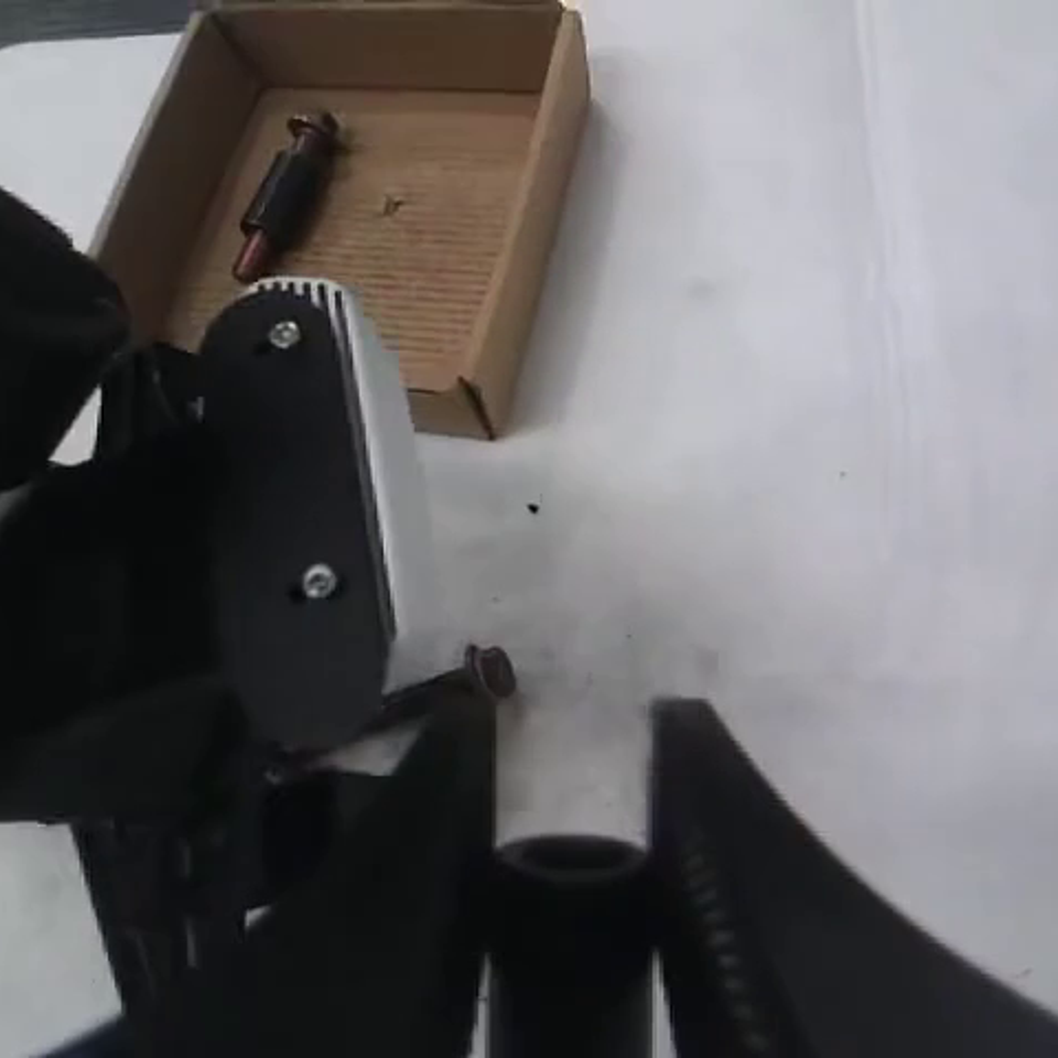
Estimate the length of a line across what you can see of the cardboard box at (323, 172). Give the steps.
Actual span: about 15.8 cm
Edge pixels: (146, 125), (553, 233)
Apparent span = sqrt((553 - 146)^2 + (233 - 125)^2) = 421 px
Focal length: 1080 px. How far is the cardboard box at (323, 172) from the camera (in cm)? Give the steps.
Depth = focal length * actual span / apparent span = 1080 * 15.8 / 421 = 40.5 cm
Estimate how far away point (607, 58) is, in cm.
42.8
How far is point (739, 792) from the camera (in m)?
0.10
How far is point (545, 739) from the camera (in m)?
0.32
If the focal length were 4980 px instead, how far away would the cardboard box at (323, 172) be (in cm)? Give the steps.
Depth = focal length * actual span / apparent span = 4980 * 15.8 / 421 = 186.9 cm
